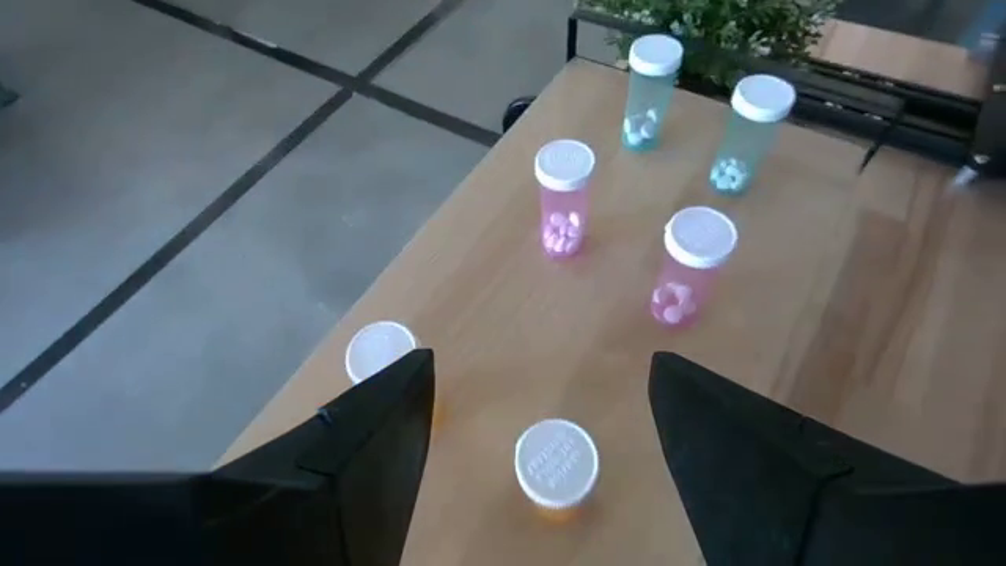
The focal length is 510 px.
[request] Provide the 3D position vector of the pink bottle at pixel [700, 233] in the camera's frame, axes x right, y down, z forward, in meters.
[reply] (0.076, -0.021, 0.200)
